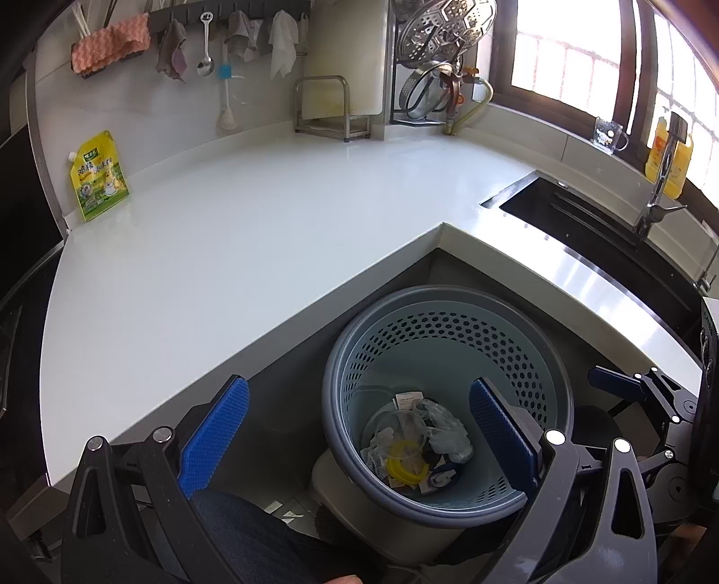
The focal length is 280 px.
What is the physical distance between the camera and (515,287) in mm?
278

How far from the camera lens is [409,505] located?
163 mm

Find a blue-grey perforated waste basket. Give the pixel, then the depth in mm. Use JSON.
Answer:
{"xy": [530, 360], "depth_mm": 290}

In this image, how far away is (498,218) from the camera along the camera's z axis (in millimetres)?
330

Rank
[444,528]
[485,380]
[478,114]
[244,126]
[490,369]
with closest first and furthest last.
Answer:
[485,380] < [444,528] < [490,369] < [244,126] < [478,114]

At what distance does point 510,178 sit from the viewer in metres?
0.475

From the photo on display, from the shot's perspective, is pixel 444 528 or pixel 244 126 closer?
pixel 444 528

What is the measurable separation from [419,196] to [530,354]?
0.836ft

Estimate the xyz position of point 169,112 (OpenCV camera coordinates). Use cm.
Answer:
(-43.5, -42.9, 40.3)

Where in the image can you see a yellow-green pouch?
(99, 175)

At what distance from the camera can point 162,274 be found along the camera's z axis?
23.1cm

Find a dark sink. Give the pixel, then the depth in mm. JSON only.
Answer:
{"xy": [579, 225], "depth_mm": 511}

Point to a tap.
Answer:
[660,180]

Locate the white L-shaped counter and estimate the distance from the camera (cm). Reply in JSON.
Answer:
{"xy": [252, 216], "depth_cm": 30.7}

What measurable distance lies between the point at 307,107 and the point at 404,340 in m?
0.651

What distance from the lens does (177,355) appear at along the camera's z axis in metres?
0.169

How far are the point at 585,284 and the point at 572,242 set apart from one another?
0.439m

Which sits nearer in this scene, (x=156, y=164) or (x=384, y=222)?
(x=384, y=222)

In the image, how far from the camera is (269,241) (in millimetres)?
267

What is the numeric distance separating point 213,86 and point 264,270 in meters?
0.584

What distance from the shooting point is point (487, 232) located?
299 millimetres

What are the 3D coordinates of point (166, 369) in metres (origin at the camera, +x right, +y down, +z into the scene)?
(-0.139, 0.050, 0.159)
